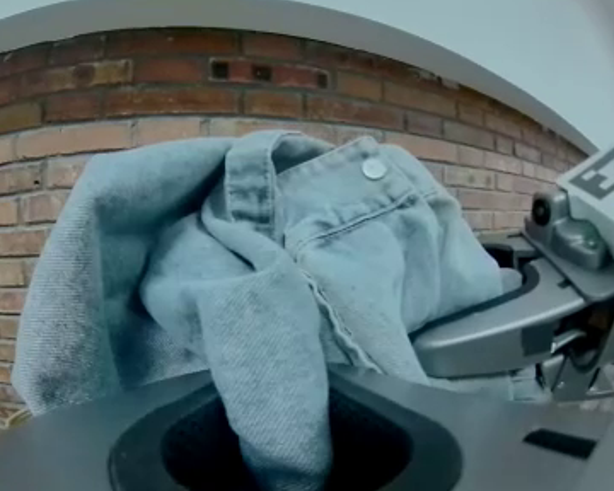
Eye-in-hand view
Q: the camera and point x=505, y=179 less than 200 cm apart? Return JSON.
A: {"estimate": true}
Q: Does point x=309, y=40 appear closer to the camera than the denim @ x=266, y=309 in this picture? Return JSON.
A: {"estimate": false}
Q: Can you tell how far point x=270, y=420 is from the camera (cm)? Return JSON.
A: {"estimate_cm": 6.5}
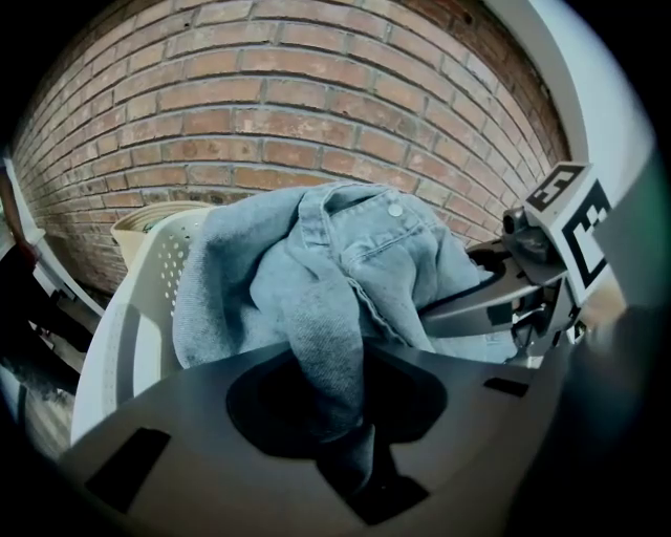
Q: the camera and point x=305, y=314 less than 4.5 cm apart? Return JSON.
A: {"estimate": false}
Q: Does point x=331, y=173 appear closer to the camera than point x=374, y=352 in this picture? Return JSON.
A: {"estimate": false}
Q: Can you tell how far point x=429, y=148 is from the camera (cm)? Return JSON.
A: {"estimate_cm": 27.6}
